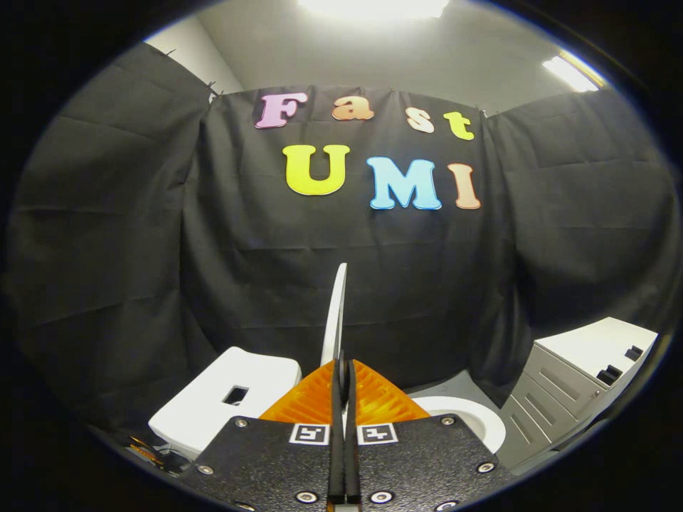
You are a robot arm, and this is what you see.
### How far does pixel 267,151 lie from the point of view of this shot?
1.016m

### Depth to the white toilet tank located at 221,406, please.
0.254m

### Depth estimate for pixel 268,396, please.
0.310m

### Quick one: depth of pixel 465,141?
1.132m

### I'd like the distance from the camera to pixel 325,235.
1.033m

